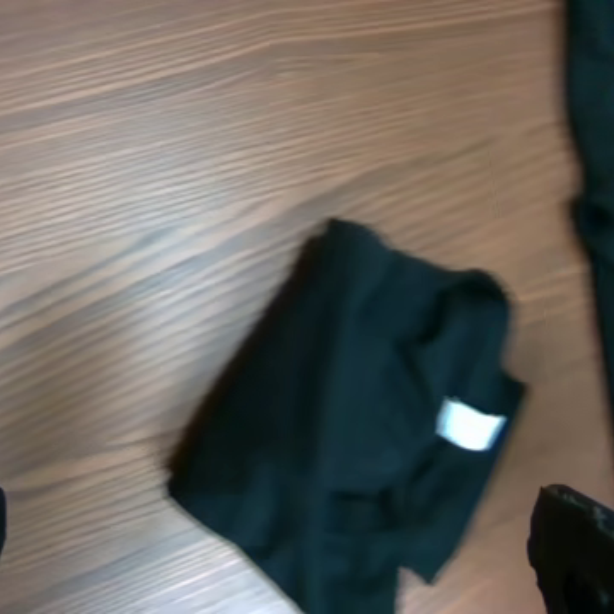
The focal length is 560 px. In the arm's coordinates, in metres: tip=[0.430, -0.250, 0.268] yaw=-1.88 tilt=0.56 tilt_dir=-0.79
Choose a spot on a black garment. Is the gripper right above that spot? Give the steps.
Black garment: pixel (321, 474)
Where the gripper would land: (151, 372)
Offset right in the picture ~ 0.084 m
Offset up in the picture ~ -0.049 m
Picture right, in the arm's axes = (cos(yaw), sin(yaw)) = (cos(-1.88), sin(-1.88)) = (-0.304, -0.953)
Picture up, in the arm's axes = (-sin(yaw), cos(yaw)) = (0.953, -0.304)
Move = offset right * picture right + offset up * picture up = 0.084 * (-0.304, -0.953) + (-0.049) * (0.953, -0.304) = (-0.072, -0.065) m
Goal = tip + move = (0.430, -0.250) + (-0.072, -0.065) = (0.358, -0.315) m
Length of the move = sqrt((-0.072)**2 + (-0.065)**2) = 0.097 m
Lined up (within 0.02 m)? 0.097 >= 0.02, so no
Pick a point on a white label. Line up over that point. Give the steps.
White label: pixel (468, 427)
Where the gripper would land: (151, 372)
Offset right in the picture ~ 0.192 m
Offset up in the picture ~ -0.032 m
Picture right, in the arm's axes = (cos(yaw), sin(yaw)) = (cos(-1.88), sin(-1.88)) = (-0.304, -0.953)
Picture up, in the arm's axes = (-sin(yaw), cos(yaw)) = (0.953, -0.304)
Move = offset right * picture right + offset up * picture up = 0.192 * (-0.304, -0.953) + (-0.032) * (0.953, -0.304) = (-0.089, -0.173) m
Goal = tip + move = (0.430, -0.250) + (-0.089, -0.173) = (0.341, -0.423) m
Length of the move = sqrt((-0.089)**2 + (-0.173)**2) = 0.195 m
Lined up before moving (within 0.02 m)? 0.195 >= 0.02, so no
